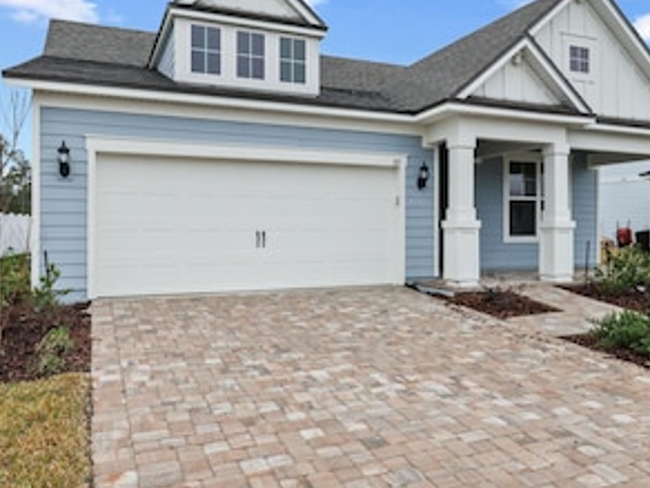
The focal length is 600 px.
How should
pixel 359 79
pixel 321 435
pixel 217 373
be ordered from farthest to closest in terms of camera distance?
pixel 359 79 > pixel 217 373 > pixel 321 435

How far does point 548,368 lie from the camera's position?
5.84 m

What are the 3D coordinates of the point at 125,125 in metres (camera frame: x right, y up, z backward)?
(-3.05, 1.88, -9.93)

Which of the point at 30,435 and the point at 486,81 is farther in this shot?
the point at 486,81

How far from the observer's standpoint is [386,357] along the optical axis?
6349 millimetres

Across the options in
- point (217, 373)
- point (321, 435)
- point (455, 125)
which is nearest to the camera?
point (321, 435)

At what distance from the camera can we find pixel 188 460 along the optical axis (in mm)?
3997

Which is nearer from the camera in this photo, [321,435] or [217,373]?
[321,435]

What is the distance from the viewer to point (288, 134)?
1068 cm

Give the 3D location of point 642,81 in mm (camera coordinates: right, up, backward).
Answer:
(7368, 3770, -12874)

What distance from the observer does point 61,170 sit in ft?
31.5

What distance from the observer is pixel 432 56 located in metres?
14.8

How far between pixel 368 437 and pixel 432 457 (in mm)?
544

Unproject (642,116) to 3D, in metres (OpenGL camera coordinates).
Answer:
(7.30, 2.92, -12.77)

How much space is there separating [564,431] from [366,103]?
26.4 ft

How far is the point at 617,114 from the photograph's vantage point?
12.6 m

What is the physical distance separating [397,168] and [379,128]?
2.70 ft

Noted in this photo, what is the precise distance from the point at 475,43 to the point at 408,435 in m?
11.0

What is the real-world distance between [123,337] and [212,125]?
4.27 metres

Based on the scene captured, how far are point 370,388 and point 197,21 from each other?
7.75 m

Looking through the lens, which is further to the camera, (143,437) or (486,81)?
(486,81)

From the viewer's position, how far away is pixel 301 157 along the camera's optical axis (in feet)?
35.1

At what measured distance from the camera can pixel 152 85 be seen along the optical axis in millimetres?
9750
